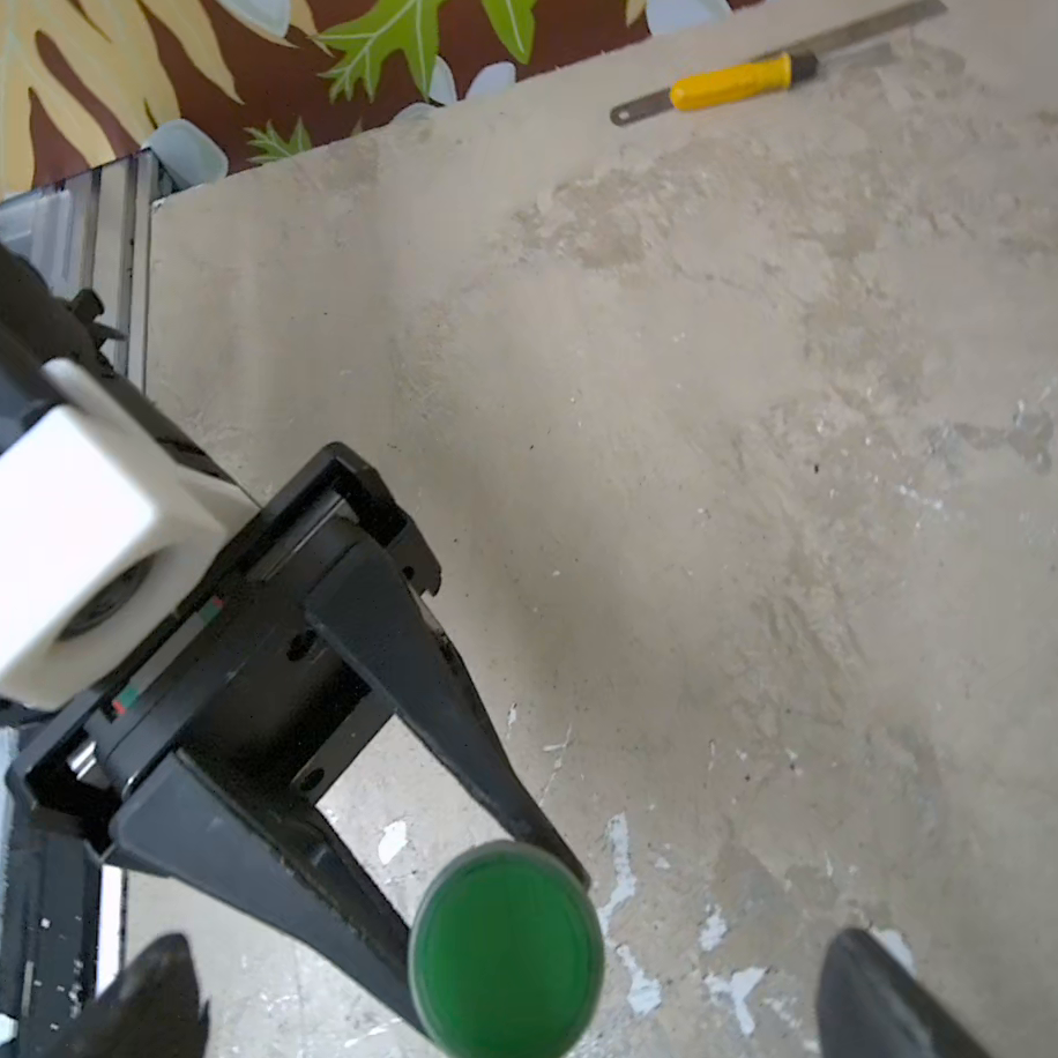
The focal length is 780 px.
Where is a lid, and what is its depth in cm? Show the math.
Location: (506, 976)
Edge pixels: (411, 990), (601, 929)
Size in the image = √((601 - 411)² + (990 - 929)²) = 200 px
Physical size ≈ 3.3 cm
Distance from the camera = focal length · physical size / size in the image = 780 · 3.3 / 200 = 12.9 cm
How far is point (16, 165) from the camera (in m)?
0.576
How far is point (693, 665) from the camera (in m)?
0.354
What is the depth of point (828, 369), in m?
0.406
